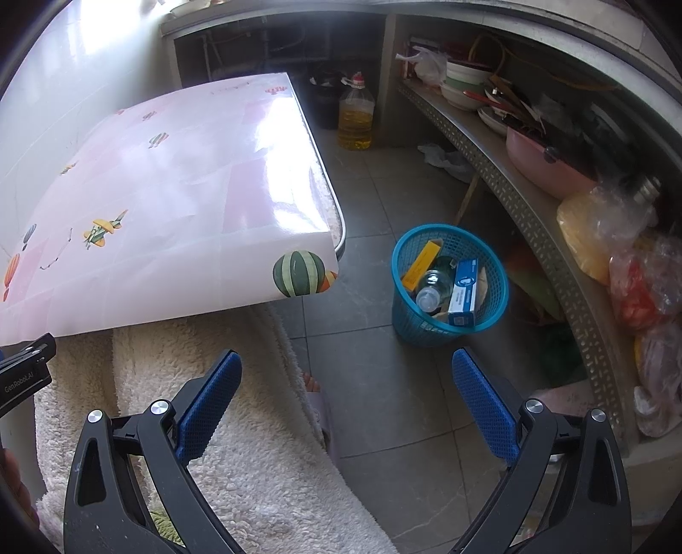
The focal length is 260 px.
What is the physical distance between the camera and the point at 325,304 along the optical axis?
66.3cm

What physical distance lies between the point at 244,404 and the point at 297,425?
0.183 feet

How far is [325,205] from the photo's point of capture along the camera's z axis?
175 millimetres

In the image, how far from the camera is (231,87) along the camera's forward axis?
37.9 centimetres

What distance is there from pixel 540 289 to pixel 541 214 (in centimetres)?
28.8

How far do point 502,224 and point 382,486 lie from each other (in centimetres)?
93.2

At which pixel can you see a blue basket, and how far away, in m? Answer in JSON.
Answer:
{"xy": [496, 307], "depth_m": 0.455}

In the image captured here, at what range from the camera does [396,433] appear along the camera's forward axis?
504mm

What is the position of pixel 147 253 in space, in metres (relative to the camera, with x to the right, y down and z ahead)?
(-0.147, -0.022, 0.148)

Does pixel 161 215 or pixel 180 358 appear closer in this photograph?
pixel 180 358

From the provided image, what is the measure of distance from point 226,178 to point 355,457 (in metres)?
0.55

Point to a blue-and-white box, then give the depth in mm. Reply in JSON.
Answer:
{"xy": [462, 293], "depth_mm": 442}

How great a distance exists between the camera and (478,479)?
43.9 centimetres

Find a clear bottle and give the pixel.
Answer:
(431, 290)

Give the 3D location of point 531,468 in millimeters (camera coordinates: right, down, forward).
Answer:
(44, 45, 40)

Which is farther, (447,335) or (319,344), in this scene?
(319,344)

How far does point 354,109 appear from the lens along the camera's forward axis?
3.058ft

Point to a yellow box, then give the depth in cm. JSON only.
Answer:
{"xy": [420, 264], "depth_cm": 51.1}

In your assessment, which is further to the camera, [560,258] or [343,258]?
[343,258]

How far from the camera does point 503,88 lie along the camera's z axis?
398mm

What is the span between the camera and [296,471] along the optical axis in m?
0.15
